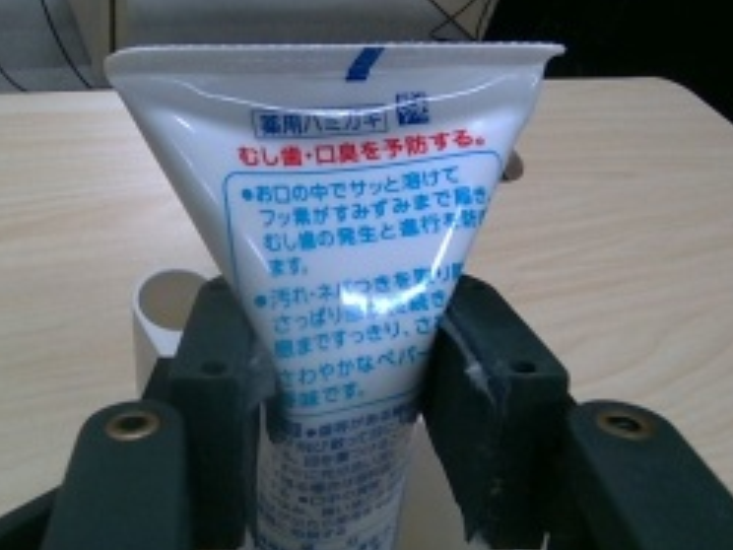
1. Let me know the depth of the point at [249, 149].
I'd estimate 8.4 cm.
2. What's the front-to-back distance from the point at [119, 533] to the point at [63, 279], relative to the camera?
Depth difference is 21.0 cm.
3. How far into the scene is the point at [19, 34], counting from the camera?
127.3 cm, roughly.
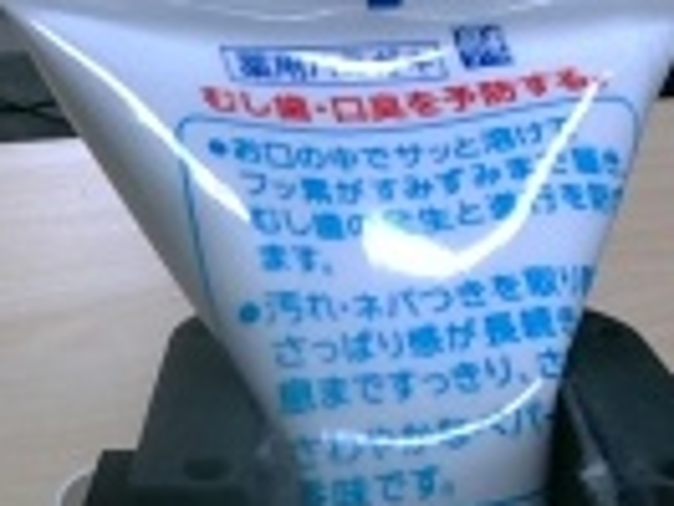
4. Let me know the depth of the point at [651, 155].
I'd estimate 56.0 cm.
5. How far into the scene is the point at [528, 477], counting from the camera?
8.8 cm, roughly.
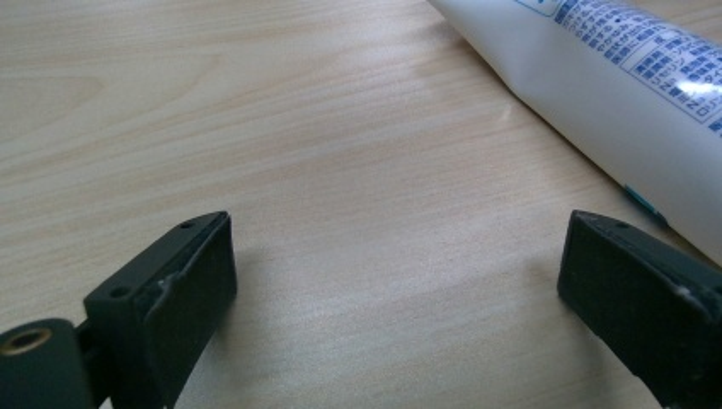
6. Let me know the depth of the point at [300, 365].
I'd estimate 9.2 cm.
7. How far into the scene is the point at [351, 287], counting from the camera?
10.1 cm, roughly.
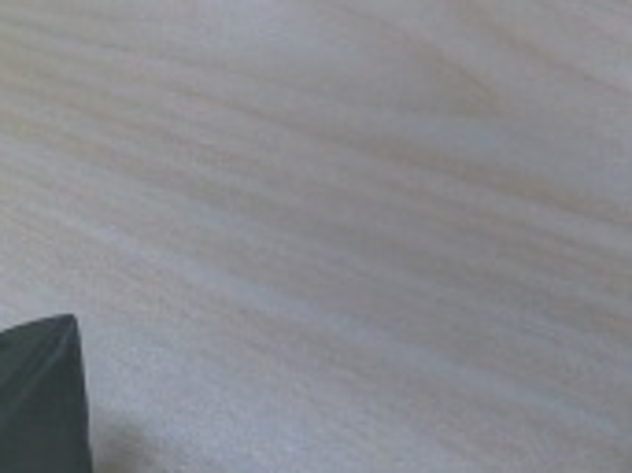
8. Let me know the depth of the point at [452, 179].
I'd estimate 12.9 cm.
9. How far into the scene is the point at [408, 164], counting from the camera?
13.1 cm, roughly.
